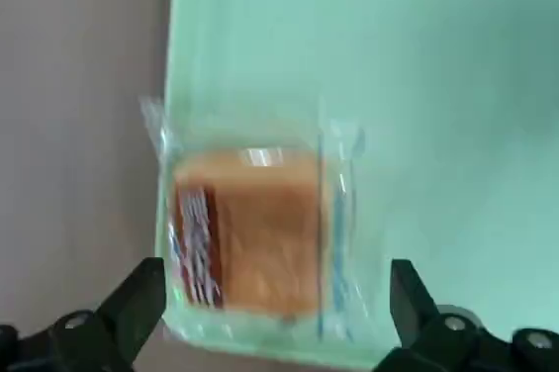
Q1. Move the jaws to point at the green tray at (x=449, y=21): how far each way? (in cm)
A1. 8.4 centimetres right / 10.6 centimetres up

Q2. Suppose you drive the end effector forward by 3 centimetres. Would you still come up short of the green tray?
A2. yes

